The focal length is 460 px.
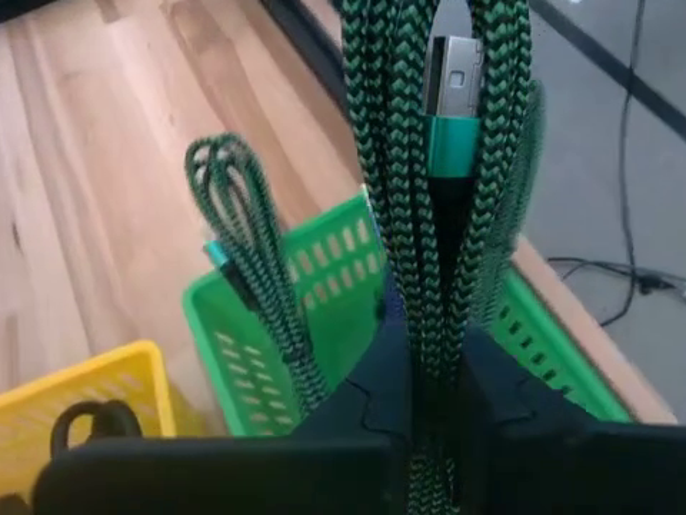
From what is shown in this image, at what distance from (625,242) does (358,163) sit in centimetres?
107.4

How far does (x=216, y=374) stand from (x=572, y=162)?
50.46 inches

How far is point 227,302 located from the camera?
188 millimetres

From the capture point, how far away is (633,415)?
17.9cm

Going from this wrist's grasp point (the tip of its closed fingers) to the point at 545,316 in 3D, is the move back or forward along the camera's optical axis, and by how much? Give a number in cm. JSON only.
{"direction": "forward", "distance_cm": 5.1}

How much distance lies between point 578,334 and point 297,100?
215mm

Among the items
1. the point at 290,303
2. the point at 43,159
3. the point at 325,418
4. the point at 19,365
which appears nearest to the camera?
the point at 325,418

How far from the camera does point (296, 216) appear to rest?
0.859 ft

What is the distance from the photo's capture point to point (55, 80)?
339 mm

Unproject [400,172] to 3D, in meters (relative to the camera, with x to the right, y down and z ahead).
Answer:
(0.009, -0.014, 0.074)

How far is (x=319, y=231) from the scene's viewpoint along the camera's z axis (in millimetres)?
191

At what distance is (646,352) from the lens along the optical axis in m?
0.978

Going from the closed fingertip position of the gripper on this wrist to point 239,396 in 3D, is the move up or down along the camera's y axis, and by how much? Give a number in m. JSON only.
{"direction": "down", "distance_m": 0.032}

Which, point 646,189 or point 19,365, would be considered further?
point 646,189

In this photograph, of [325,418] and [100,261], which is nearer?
[325,418]

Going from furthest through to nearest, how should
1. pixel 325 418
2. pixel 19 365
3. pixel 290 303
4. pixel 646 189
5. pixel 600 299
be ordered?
pixel 646 189
pixel 600 299
pixel 19 365
pixel 290 303
pixel 325 418

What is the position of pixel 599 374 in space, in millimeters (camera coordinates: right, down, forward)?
(109, 49, 188)

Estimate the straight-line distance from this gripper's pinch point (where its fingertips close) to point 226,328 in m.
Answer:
0.107

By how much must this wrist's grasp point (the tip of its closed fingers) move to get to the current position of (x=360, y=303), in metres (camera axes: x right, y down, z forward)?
(-0.010, 0.003, 0.115)

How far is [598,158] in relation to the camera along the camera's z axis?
3.978ft

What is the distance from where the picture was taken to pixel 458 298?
82mm

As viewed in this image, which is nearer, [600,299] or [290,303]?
[290,303]

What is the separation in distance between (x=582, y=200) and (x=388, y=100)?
1259 millimetres

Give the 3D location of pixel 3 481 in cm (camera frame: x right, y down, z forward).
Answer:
(-14.4, 9.5, 20.6)

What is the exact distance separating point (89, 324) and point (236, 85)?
0.174 metres

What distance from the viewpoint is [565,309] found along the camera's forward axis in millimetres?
202

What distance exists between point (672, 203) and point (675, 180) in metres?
0.074
